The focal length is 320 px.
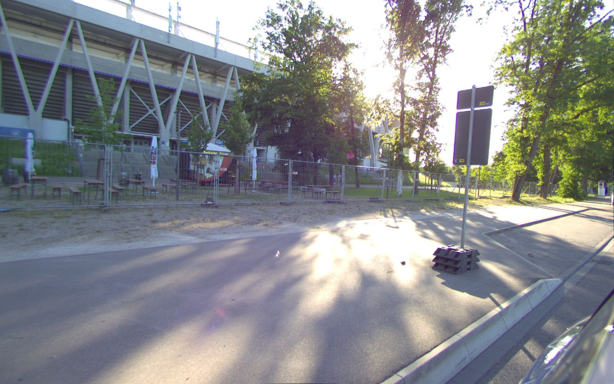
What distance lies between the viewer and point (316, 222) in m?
9.50

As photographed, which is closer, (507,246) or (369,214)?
(507,246)

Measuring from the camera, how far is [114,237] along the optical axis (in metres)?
6.27

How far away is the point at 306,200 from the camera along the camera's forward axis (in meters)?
16.9

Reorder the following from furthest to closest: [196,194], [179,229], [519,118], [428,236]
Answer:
[519,118] → [196,194] → [428,236] → [179,229]

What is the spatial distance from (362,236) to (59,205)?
981 cm

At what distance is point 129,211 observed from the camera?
9832 mm

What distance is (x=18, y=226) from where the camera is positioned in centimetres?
683

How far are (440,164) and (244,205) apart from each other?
39.0 meters

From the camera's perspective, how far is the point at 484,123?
5.23 meters

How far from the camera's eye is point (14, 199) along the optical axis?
11.3 m

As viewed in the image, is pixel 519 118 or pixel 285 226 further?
pixel 519 118

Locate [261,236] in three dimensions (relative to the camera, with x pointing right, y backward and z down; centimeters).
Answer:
(-94, -718, 104)

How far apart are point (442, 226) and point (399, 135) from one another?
18291 millimetres

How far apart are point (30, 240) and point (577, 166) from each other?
175ft

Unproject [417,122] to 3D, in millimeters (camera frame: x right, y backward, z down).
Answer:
(11188, -30895, -6128)

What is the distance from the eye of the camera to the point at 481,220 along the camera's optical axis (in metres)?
12.0

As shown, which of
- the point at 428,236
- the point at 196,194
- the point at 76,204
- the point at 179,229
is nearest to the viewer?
the point at 179,229

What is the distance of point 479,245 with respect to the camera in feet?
25.0

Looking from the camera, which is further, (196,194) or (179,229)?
(196,194)

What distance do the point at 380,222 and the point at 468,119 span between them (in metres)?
5.30

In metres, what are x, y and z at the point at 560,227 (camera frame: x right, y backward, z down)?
(9.79, -12.09, 1.43)

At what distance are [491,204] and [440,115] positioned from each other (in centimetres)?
1184
